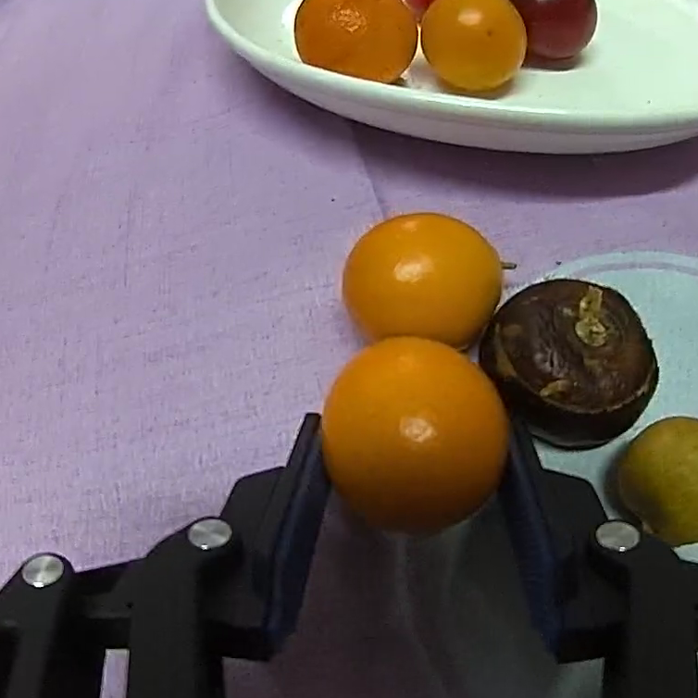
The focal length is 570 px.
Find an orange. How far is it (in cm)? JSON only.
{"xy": [413, 420], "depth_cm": 9.2}
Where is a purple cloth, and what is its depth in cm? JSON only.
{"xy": [28, 291], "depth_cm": 14.6}
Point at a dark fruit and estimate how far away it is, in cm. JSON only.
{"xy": [567, 357], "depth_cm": 11.8}
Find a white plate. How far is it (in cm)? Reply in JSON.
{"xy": [680, 52], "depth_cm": 22.6}
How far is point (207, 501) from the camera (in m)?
0.115
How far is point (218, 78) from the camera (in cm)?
20.8
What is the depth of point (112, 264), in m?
0.153
